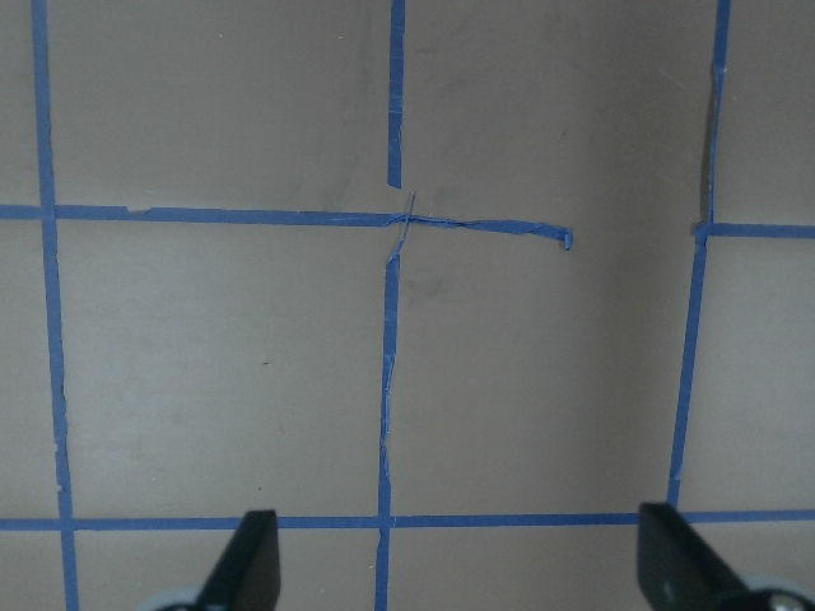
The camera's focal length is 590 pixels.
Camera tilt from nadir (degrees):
11
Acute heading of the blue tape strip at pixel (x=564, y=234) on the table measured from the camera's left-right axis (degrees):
3
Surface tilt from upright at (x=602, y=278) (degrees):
90
